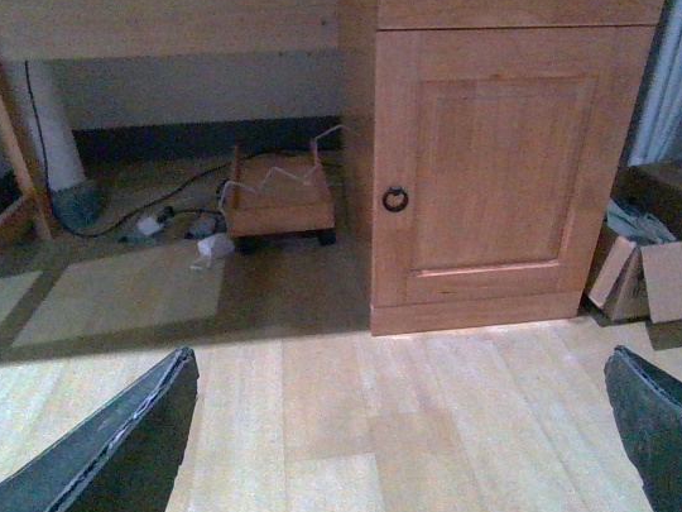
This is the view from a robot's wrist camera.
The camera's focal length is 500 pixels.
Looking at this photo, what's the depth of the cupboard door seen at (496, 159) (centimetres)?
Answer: 78.9cm.
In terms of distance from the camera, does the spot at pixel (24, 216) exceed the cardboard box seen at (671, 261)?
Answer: yes
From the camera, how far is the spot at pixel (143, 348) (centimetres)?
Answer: 94.5cm or so.
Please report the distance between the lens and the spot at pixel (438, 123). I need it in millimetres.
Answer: The camera is 750mm from the spot at pixel (438, 123).
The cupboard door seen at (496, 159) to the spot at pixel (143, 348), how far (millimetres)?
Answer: Around 713mm.
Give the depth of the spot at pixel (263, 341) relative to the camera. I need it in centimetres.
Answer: 94.6cm, roughly.
